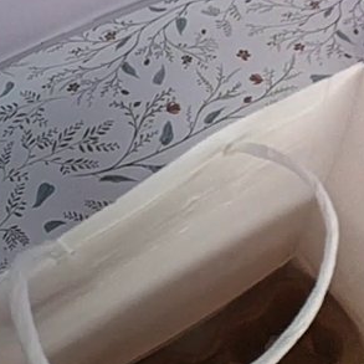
1. From where this photo was taken, how far away is the spot at pixel (62, 112)?
a: 22cm
b: 33cm
c: 48cm
d: 15cm
c
2. Assess if the spot at pixel (35, 41) is at a larger distance from the camera than the spot at pixel (182, 337).
a: No
b: Yes
b
3. The spot at pixel (46, 228) — depth?
a: 42cm
b: 90cm
a
4. Say how far the spot at pixel (35, 41) is from the spot at pixel (62, 112).
a: 6cm
b: 14cm
c: 20cm
d: 9cm
b
5. For the spot at pixel (233, 29) and the spot at pixel (20, 188), which is farther from the camera?
a: the spot at pixel (20, 188)
b: the spot at pixel (233, 29)
b
